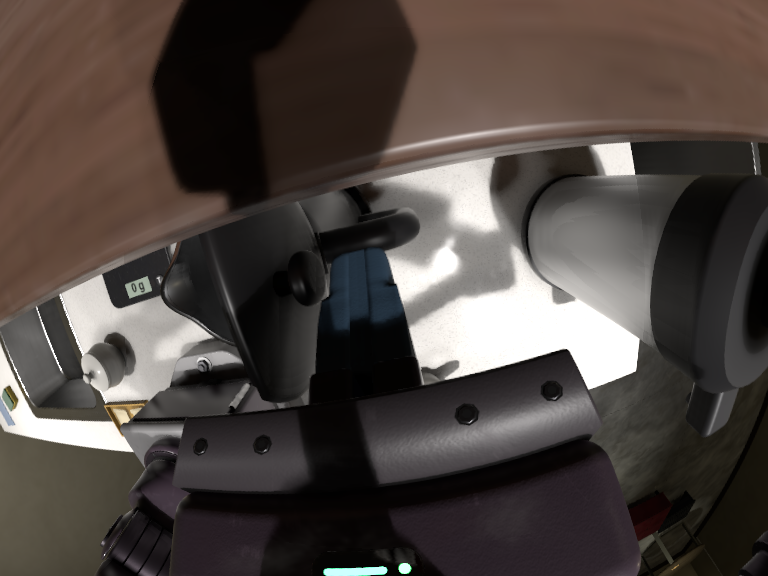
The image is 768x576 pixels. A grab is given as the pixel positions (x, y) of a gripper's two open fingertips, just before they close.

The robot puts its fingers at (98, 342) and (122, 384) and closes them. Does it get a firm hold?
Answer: No

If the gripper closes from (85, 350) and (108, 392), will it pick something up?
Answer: Yes

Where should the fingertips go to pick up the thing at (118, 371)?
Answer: [[85, 349], [111, 391]]

